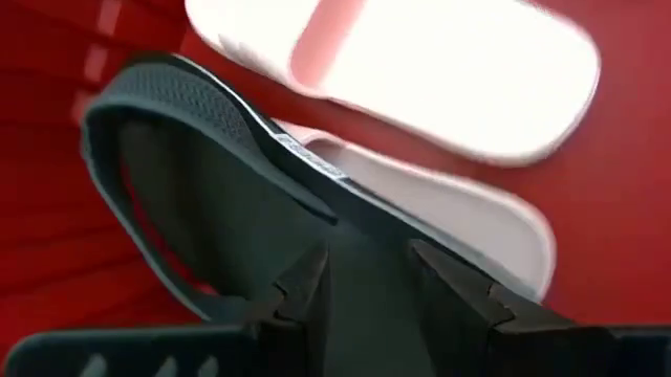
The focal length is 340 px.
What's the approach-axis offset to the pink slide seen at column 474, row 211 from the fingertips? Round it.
That'd be 7 centimeters.
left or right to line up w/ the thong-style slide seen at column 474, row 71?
Easy: right.
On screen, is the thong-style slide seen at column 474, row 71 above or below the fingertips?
The thong-style slide seen at column 474, row 71 appears above the fingertips in the picture.
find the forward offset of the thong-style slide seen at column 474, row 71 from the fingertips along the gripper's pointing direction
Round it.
8 centimeters.
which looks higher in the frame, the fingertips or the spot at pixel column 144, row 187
In the frame, the spot at pixel column 144, row 187 appears higher than the fingertips.
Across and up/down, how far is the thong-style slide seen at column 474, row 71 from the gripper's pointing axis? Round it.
Move 6 centimeters to the right and 5 centimeters up.
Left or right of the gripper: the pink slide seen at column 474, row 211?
Right, no doubt.
